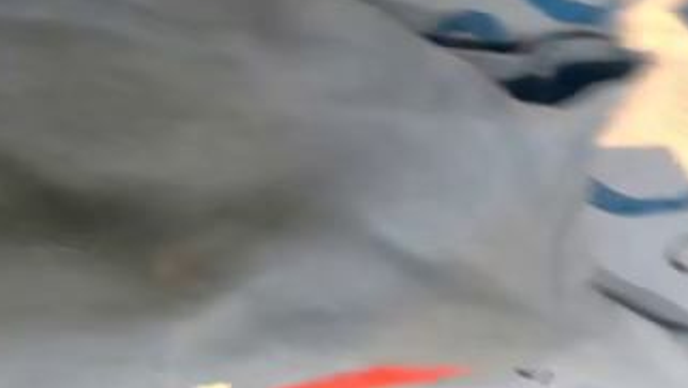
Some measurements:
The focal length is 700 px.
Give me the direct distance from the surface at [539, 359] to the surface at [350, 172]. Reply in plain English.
Best guess: 9.7 cm.
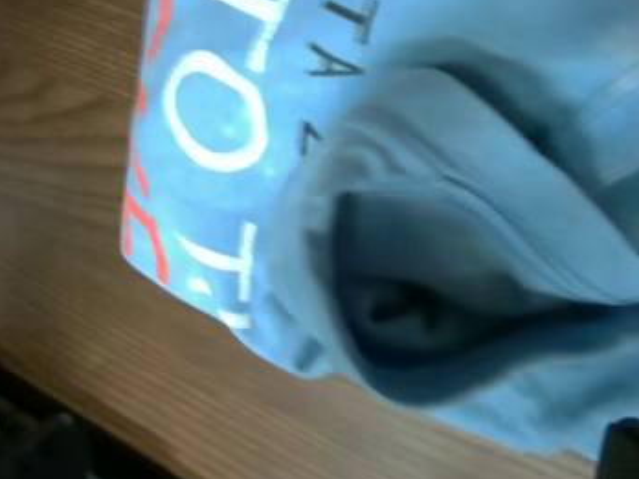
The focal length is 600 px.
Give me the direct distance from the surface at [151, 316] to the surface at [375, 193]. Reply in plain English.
Best guess: 19.9 cm.
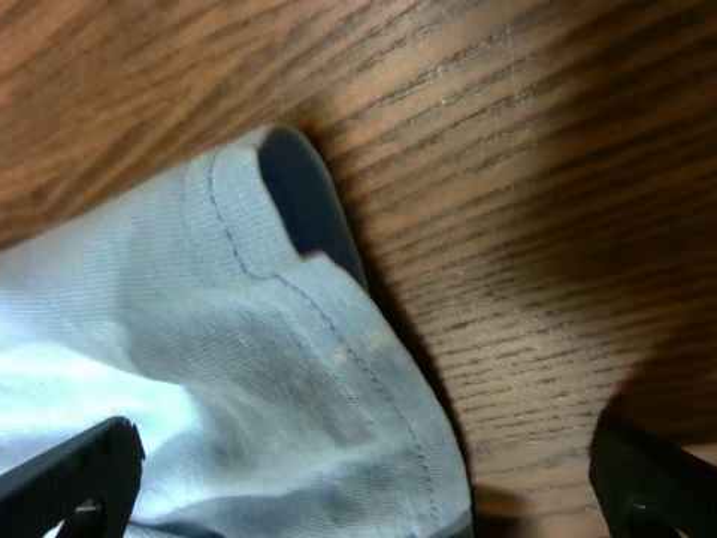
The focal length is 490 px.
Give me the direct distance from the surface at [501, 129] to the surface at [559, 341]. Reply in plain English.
Best guess: 4.1 cm.
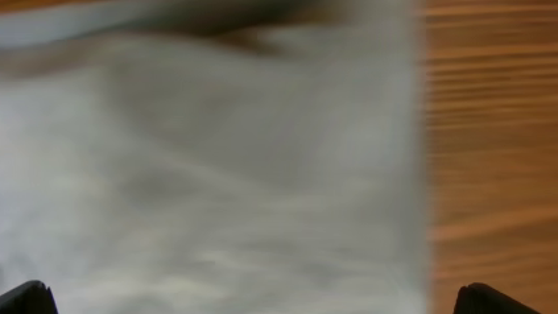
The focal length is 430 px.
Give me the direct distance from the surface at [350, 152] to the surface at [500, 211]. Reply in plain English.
Best guess: 9.4 cm.
